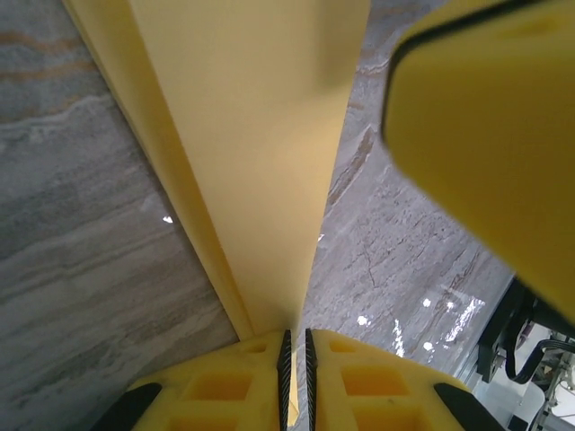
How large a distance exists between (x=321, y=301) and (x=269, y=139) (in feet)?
0.172

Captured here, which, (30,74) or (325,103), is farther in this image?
(325,103)

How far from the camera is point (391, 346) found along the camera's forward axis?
150mm

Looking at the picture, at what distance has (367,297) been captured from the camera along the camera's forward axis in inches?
4.79

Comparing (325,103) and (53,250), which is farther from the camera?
(325,103)

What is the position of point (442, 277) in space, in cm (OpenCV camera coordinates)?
(7.3, 3.0, 17.1)

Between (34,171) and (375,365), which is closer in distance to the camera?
(34,171)

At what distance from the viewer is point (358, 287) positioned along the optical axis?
0.116 m

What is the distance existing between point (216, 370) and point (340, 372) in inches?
0.94

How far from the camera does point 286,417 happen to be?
0.281 feet

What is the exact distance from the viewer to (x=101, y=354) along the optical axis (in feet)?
0.196

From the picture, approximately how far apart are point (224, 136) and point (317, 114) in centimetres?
2.5

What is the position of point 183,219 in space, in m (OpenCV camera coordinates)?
(-0.019, 0.001, 0.063)

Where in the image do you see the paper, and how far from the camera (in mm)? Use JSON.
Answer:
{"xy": [252, 153], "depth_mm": 69}

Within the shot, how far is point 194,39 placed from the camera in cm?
5.4

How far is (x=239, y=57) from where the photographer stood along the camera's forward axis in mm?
60

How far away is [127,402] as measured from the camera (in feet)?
0.184
